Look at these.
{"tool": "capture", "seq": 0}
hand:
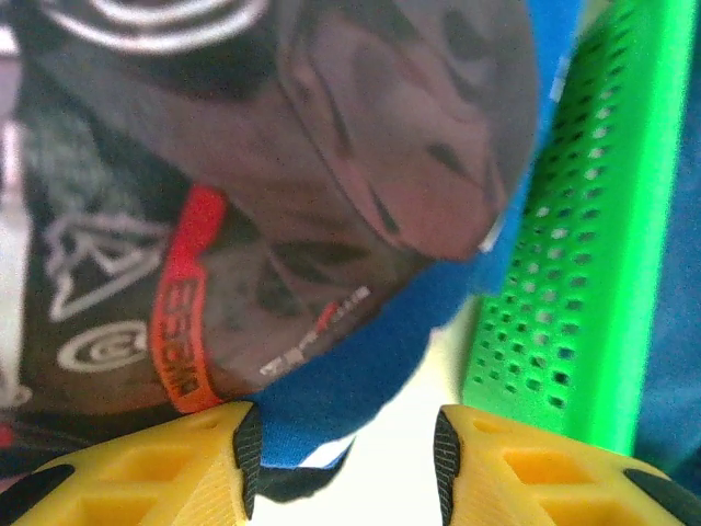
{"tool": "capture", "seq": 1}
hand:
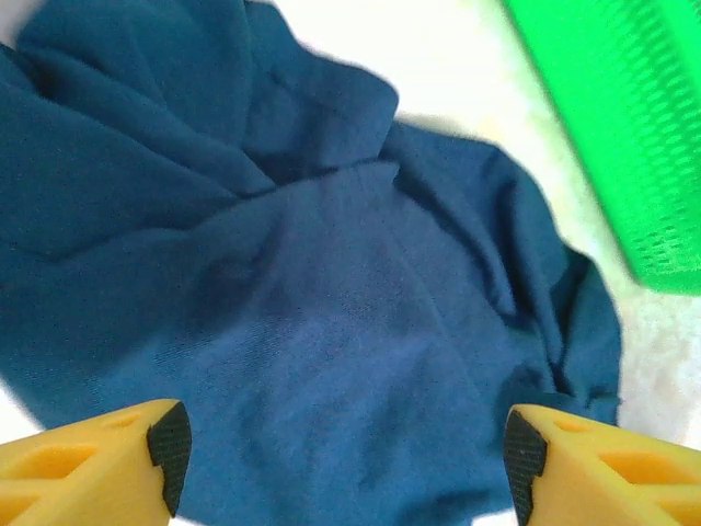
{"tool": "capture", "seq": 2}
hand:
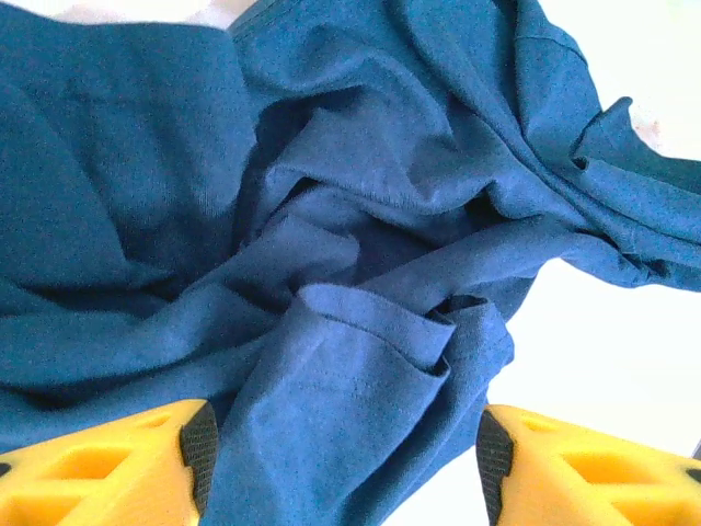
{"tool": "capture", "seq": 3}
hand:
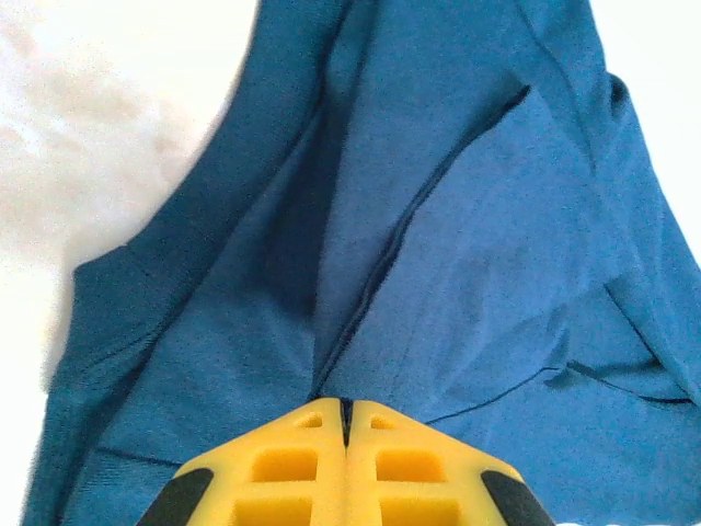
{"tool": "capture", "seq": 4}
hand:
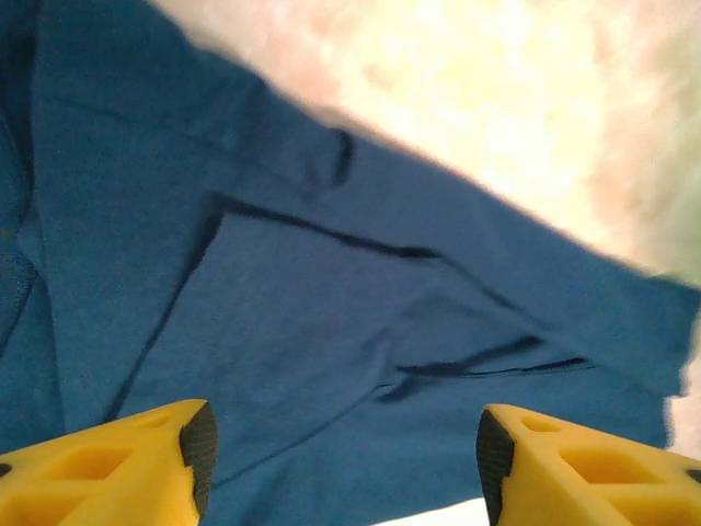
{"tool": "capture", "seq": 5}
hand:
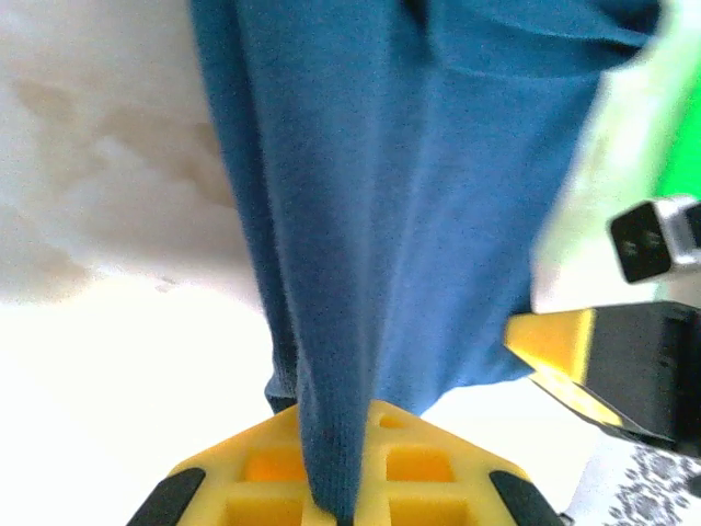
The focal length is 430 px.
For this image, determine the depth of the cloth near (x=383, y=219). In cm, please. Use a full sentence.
Looking through the camera, the cloth near (x=383, y=219) is about 14.9 cm away.
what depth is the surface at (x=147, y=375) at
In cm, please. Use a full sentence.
Along the camera's viewing axis, the surface at (x=147, y=375) is 11.9 cm out.
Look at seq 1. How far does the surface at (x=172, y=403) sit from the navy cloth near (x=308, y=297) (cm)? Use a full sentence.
From the navy cloth near (x=308, y=297) to the surface at (x=172, y=403) it is 8.2 cm.
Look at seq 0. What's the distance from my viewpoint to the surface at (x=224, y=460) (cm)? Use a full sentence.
The range from the camera to the surface at (x=224, y=460) is 7.1 cm.
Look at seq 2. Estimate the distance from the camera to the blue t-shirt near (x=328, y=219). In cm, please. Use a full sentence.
The z-distance from the camera to the blue t-shirt near (x=328, y=219) is 18.4 cm.
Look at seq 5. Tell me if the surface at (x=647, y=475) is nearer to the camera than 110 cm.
yes
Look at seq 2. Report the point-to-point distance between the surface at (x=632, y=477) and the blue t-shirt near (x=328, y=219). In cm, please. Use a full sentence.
distance from the surface at (x=632, y=477) to the blue t-shirt near (x=328, y=219) is roughly 13.8 cm
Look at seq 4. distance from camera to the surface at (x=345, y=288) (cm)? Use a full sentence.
The depth of the surface at (x=345, y=288) is 23.5 cm.
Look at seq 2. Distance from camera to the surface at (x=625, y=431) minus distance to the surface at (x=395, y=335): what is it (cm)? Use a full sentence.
The difference in camera distance, the surface at (x=625, y=431) minus the surface at (x=395, y=335), is 17.0 cm.
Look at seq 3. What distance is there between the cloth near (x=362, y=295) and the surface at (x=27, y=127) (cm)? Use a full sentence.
The 3D distance between the cloth near (x=362, y=295) and the surface at (x=27, y=127) comes to 9.6 cm.
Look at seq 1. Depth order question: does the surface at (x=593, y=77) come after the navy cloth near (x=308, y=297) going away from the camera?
yes
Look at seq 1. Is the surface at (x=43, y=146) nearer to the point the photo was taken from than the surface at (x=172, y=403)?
no
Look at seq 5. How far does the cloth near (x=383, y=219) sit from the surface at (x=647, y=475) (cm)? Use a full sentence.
The vector from the surface at (x=647, y=475) to the cloth near (x=383, y=219) has a length of 64.6 cm.
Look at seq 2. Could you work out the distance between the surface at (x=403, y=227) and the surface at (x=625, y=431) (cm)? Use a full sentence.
A string stretched from the surface at (x=403, y=227) to the surface at (x=625, y=431) would measure 26.7 cm.
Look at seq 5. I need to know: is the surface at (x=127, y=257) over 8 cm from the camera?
yes
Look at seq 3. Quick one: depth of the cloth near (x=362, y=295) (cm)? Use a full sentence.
The picture puts the cloth near (x=362, y=295) at a depth of 13.0 cm.
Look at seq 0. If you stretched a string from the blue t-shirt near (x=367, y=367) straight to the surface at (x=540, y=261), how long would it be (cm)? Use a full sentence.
A string stretched from the blue t-shirt near (x=367, y=367) to the surface at (x=540, y=261) would measure 8.6 cm.
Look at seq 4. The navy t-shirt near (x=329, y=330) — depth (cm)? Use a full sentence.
From where the picture was taken, the navy t-shirt near (x=329, y=330) is about 23.4 cm away.
